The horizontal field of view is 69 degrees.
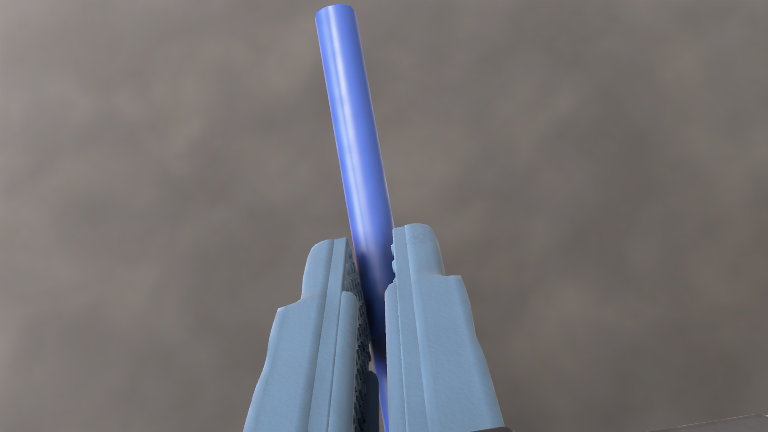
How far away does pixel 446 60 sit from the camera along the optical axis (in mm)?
268

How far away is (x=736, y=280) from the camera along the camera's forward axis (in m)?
0.244

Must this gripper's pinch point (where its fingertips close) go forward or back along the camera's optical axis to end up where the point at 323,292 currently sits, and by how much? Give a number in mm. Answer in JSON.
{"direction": "back", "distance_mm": 30}

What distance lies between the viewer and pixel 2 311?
0.273 m

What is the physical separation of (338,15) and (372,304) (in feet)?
0.265

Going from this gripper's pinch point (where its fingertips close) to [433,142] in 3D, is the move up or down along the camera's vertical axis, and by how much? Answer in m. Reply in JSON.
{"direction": "up", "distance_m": 0.051}

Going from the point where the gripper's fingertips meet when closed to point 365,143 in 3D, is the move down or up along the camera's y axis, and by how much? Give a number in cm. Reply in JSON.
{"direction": "up", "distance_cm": 3.6}

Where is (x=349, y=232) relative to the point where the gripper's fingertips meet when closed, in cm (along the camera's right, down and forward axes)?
(-1.5, -0.9, 11.0)

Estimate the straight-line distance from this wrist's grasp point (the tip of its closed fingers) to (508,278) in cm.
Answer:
11.6

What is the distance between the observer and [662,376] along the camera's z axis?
0.242 metres

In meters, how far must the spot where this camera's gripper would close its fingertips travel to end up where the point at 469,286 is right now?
0.110

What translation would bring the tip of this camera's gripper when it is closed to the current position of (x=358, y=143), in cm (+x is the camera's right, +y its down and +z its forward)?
(-0.6, -3.6, 0.1)

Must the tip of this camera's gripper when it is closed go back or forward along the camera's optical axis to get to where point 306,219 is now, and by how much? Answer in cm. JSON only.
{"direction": "forward", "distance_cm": 11.2}

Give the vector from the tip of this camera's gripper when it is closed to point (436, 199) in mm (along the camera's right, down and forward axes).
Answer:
(25, -24, 108)

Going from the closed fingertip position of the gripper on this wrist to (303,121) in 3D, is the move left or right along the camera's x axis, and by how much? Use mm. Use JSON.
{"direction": "left", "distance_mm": 38}

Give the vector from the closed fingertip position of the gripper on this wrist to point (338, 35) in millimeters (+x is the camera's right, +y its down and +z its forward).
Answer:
(-12, -67, 5)

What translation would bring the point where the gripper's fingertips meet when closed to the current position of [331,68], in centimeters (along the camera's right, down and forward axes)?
(-1.4, -5.8, 0.5)

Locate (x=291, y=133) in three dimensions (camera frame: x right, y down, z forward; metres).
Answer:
(-0.044, -0.040, 0.271)
